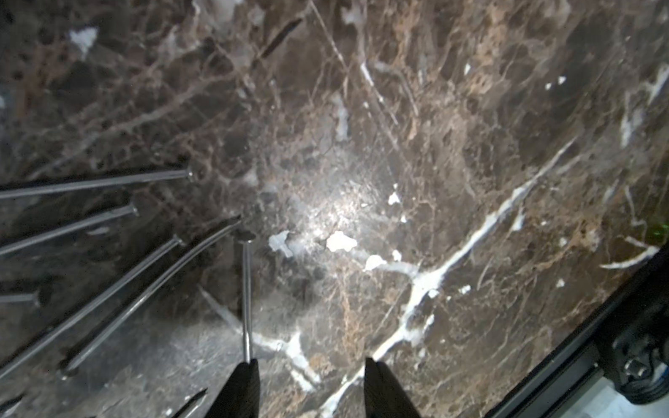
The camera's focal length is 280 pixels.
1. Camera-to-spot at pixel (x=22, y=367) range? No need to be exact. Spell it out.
eighty-four millimetres
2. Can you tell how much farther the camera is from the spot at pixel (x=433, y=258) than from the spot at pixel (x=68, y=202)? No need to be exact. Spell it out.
fifty-eight millimetres
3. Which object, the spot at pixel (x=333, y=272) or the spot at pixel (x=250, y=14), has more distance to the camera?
the spot at pixel (x=333, y=272)
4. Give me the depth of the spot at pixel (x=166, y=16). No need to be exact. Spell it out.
seventy-eight millimetres
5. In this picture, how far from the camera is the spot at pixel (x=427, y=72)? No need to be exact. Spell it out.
one hundred thirteen millimetres
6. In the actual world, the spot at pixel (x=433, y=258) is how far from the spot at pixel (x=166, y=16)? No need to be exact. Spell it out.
one hundred thirty-two millimetres
